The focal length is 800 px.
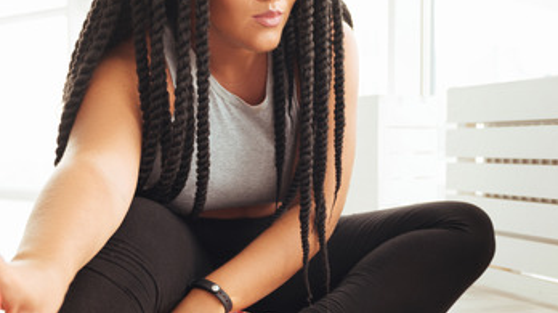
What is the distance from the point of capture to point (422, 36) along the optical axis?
2.97m

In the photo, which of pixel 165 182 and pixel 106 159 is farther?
pixel 165 182

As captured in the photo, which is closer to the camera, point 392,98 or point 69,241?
point 69,241

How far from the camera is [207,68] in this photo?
1.06 metres

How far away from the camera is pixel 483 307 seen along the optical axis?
173 centimetres

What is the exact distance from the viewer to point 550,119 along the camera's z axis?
1.76 m

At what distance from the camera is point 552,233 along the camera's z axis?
5.71 feet

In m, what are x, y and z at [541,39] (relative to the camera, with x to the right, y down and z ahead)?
(0.78, -0.35, 2.35)

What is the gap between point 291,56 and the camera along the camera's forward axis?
3.96ft

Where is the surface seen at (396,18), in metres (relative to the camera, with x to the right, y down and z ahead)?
(0.43, -0.50, 2.89)

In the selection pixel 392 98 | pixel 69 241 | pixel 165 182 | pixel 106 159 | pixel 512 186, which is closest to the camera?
pixel 69 241

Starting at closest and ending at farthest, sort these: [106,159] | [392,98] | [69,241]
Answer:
[69,241], [106,159], [392,98]

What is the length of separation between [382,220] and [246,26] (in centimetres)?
47

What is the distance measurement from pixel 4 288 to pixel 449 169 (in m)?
1.63

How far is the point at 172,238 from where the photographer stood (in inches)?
41.6

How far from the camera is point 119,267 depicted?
2.92ft

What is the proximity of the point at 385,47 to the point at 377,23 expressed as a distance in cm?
18

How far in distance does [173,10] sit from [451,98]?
115 cm

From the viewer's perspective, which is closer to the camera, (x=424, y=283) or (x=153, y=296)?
(x=153, y=296)

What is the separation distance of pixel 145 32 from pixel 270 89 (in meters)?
0.23

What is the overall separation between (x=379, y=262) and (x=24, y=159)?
4590 millimetres

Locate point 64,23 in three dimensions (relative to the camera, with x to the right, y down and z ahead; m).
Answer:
(-1.30, -0.81, 5.06)

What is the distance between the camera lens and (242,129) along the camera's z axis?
1170mm
